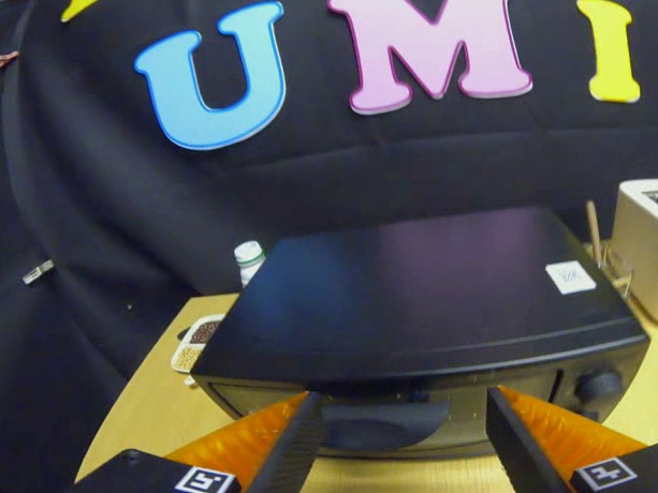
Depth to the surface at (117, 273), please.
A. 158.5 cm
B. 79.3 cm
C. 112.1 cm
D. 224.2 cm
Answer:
B
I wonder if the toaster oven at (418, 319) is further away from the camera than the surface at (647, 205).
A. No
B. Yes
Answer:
A
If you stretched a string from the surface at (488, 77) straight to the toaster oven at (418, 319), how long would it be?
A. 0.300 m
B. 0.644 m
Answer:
B
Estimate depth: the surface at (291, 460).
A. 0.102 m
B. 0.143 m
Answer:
A
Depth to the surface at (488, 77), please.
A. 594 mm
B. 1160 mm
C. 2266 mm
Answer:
A
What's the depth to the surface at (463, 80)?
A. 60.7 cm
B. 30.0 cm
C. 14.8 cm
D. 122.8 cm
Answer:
A
